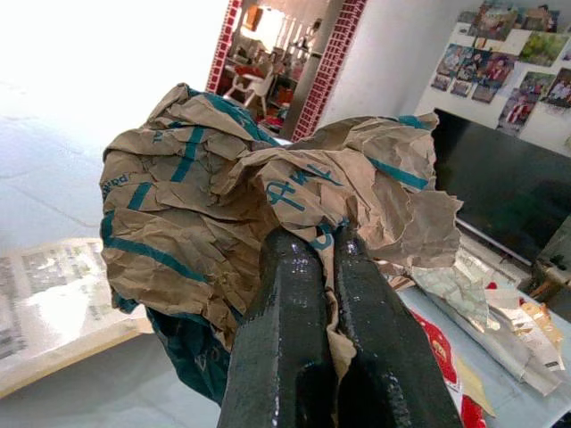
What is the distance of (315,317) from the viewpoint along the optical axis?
6.2 cm

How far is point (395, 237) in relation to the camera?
117 mm

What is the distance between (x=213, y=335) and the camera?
10.8 cm

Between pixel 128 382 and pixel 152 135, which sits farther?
pixel 128 382

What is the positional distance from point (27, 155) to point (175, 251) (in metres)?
0.450

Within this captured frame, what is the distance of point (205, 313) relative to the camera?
103mm

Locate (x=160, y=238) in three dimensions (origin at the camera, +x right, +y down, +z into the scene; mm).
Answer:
(-39, 8, 110)

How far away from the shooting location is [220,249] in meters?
0.115

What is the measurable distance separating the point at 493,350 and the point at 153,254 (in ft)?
1.441

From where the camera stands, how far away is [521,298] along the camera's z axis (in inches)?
20.55

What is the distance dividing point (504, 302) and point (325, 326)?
558mm

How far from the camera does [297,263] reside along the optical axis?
77 mm

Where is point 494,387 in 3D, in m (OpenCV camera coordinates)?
(0.215, 0.180, 0.371)

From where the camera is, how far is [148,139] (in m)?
0.127

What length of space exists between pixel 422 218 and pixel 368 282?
2.41 inches

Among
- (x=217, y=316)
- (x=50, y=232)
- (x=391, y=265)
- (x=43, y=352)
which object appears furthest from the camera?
(x=50, y=232)

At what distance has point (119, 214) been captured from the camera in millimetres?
118

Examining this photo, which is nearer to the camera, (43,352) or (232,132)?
(232,132)

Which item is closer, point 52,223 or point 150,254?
point 150,254

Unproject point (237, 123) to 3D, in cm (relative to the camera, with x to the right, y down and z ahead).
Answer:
(-1.8, -3.3, 13.2)

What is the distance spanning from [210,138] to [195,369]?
7.7 cm

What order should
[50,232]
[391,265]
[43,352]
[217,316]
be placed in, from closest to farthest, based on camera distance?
[217,316] → [391,265] → [43,352] → [50,232]

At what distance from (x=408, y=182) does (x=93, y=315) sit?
0.733 feet
